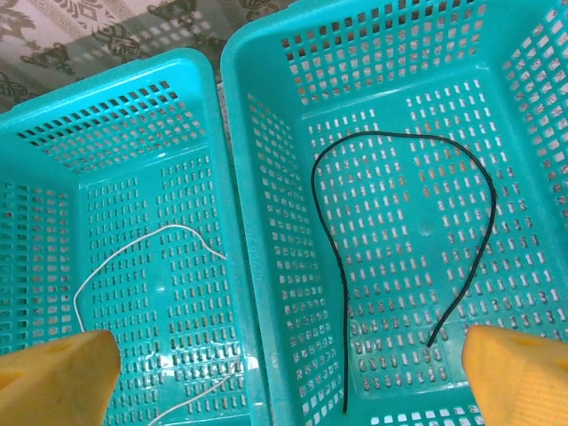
(1) To set a cup down as far from the wallpaper located at (56,42) as possible, which side of the image should it go on, left or right?
Options: left | right
Solution: right
(2) Which side, right or left, should the arm veer to deliberately nudge the teal basket located at (470,71)?
Options: left | right
Solution: right
